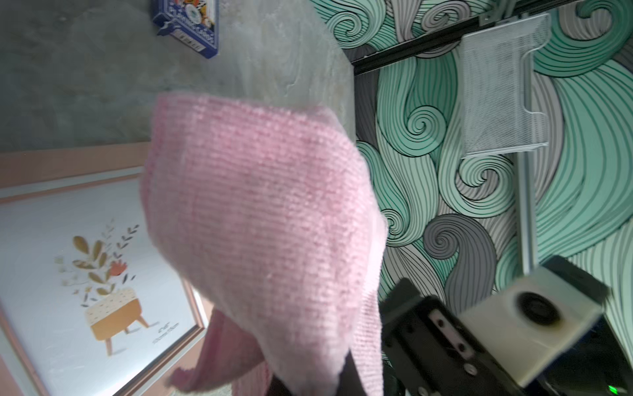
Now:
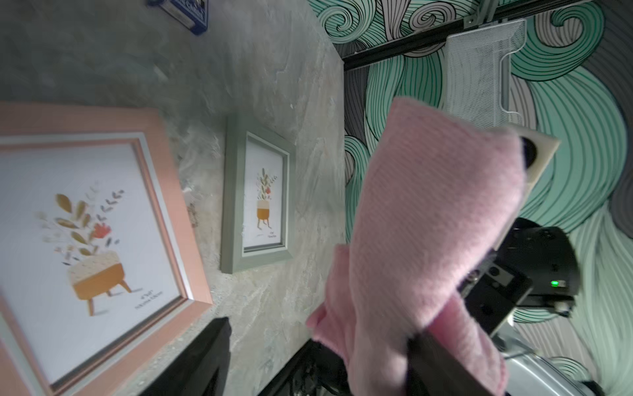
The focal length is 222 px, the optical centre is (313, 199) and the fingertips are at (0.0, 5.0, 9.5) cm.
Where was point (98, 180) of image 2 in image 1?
[113, 217]
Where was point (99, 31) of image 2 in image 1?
[112, 66]
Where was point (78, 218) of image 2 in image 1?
[95, 258]
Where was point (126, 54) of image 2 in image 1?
[139, 86]
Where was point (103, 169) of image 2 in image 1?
[117, 206]
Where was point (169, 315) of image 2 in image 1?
[187, 346]
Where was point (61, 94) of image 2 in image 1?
[76, 133]
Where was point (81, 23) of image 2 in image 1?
[95, 61]
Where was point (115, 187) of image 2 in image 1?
[130, 223]
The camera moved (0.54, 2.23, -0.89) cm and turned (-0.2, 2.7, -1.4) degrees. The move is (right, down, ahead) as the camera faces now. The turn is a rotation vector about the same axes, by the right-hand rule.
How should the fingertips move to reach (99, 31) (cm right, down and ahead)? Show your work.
Same point in image 1: (112, 66)
Lens distortion: small, but non-square pixels can throw off triangulation
Depth: about 17.7 cm
Right of the camera: about -17.1 cm
Down from the camera: about -12.6 cm
From the fingertips = (right, down, depth) - fingertips = (-17.1, -12.6, 17.7) - (0.0, 5.0, 9.5) = (-17.1, -17.6, 8.2) cm
Between the fingers? no
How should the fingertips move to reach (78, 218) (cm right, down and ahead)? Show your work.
Same point in image 1: (95, 258)
Lens distortion: small
Corrected for the turn = (95, 258) rotated by (0.2, -2.7, 1.4) degrees = (72, 254)
Parallax in y = 254 - 218 = 36 px
Pixels from centre = 254 - 199 = 55 px
Depth = (focal length * move down - pixels from centre * move ahead) / parallax = (222 * 2.23 - 55 * (-0.89)) / 36 = (495.06 - (-48.95)) / 36 = 544.01 / 36 = 15.1 cm
Right of the camera = (x - centre x) * depth / focal length = (78 - 313) * 15.1 / 222 = -16.0 cm
Down from the camera = (y - centre y) * depth / focal length = (218 - 199) * 15.1 / 222 = 1.3 cm
From the fingertips = (right, down, depth) - fingertips = (-16.0, 1.3, 15.1) - (0.0, 5.0, 9.5) = (-16.0, -3.7, 5.6) cm
Between the fingers? no
